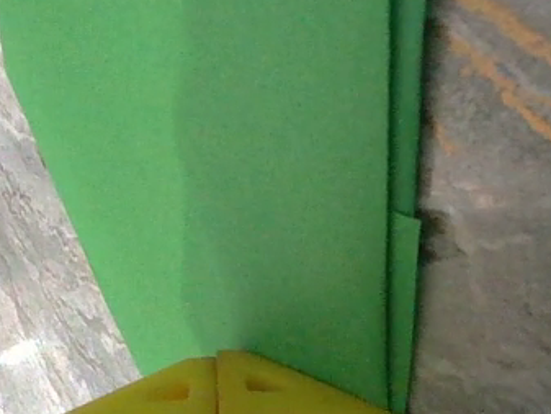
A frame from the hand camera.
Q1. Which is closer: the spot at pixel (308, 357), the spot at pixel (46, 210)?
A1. spot at pixel (308, 357)

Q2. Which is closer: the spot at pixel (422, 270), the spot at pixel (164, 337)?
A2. spot at pixel (422, 270)

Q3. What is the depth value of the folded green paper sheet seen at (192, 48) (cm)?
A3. 8.2

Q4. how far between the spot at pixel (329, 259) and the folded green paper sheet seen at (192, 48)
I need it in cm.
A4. 3.2

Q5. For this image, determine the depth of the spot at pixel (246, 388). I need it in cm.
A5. 8.2

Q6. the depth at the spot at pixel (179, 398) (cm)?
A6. 8.2

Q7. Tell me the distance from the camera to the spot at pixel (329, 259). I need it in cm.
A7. 7.5

